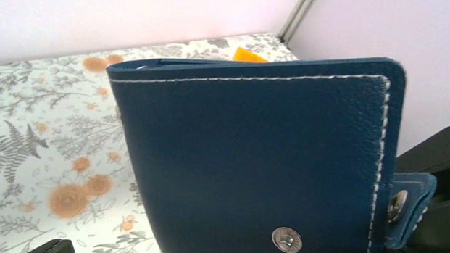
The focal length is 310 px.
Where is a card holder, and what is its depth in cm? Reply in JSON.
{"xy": [261, 140], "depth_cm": 8.1}
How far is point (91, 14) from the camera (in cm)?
51.2
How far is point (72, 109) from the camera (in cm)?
47.2
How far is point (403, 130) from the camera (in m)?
0.73
